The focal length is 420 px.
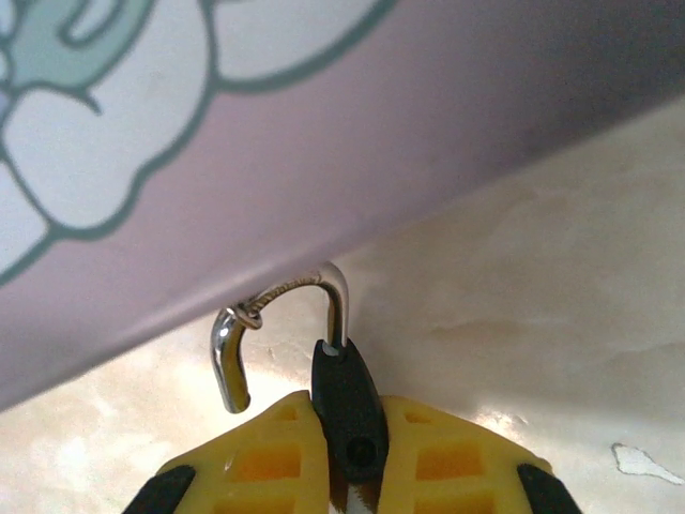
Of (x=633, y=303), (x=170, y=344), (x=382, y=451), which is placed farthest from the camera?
(x=170, y=344)

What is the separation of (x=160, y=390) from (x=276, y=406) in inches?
2.23

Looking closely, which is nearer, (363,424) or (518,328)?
(363,424)

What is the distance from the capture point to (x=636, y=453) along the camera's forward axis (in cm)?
9.7

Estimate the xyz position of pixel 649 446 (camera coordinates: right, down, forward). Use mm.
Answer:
(71, 43, 96)

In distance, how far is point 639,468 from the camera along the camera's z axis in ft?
0.320

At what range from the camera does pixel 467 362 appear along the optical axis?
0.102 m

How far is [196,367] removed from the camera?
0.119 meters

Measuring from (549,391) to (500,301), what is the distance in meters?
0.025

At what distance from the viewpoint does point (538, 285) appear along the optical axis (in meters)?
0.095

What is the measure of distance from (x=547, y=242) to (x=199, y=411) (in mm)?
103

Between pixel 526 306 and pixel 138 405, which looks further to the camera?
pixel 138 405

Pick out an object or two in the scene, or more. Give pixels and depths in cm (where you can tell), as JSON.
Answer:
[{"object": "padlock", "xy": [345, 412], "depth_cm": 8.0}, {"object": "pale blue cartoon tin", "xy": [321, 129]}]

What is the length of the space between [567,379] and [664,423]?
0.023m

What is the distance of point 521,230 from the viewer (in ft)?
0.307

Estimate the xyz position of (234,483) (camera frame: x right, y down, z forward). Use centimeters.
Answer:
(-1.6, 3.2, 6.0)

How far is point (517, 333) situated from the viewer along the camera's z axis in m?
0.098

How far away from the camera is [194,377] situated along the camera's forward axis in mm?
119
